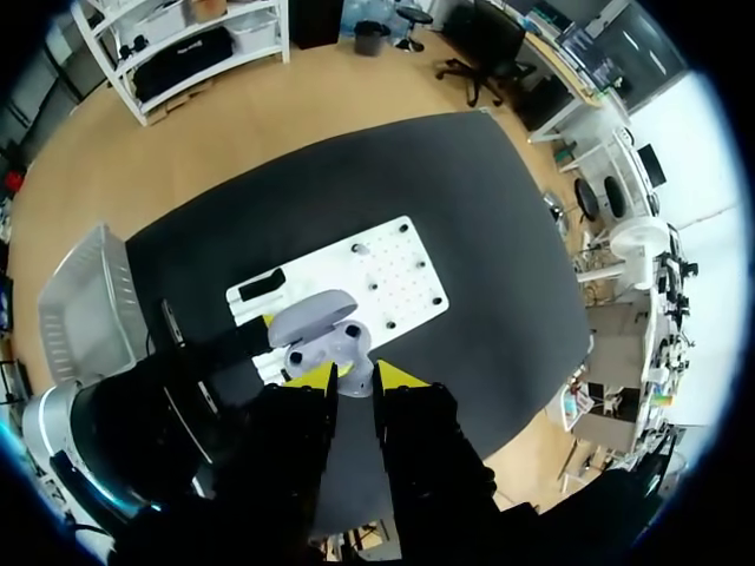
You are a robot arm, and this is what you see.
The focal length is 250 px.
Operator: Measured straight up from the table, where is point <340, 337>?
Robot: About 229 millimeters.
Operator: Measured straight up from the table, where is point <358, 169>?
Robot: About 0 millimeters.
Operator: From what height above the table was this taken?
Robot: About 355 millimeters.
